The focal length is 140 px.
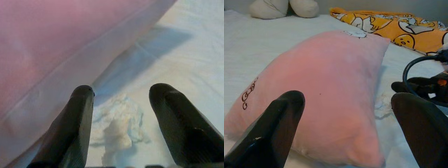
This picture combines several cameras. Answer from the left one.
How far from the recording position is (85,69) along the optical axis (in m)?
0.136

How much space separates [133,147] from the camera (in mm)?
154

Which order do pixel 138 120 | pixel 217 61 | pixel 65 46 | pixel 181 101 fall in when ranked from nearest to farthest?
1. pixel 181 101
2. pixel 65 46
3. pixel 138 120
4. pixel 217 61

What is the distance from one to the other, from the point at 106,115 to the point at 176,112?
0.376 ft

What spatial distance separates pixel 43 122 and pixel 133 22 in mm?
132

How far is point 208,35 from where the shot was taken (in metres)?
0.260

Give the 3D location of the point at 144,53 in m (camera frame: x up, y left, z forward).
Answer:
(0.053, -0.058, 0.246)

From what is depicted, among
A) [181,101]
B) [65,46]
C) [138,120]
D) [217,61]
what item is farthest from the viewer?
[217,61]

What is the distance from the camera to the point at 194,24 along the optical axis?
0.286 m

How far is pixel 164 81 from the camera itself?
20.7 cm

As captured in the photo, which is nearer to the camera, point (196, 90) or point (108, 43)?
point (108, 43)

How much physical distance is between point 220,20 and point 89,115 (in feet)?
1.123

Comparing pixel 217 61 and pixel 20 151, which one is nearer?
pixel 20 151

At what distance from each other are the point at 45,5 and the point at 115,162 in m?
0.160

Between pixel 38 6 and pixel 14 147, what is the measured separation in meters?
0.117

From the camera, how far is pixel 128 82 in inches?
8.32

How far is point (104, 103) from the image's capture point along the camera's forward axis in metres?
0.186

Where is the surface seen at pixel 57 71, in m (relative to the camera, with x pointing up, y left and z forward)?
(0.011, 0.045, 0.118)

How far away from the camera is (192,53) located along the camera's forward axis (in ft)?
0.774

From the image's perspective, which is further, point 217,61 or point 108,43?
point 217,61

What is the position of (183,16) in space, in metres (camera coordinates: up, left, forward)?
(0.146, -0.157, 0.305)

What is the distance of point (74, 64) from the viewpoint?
125 mm
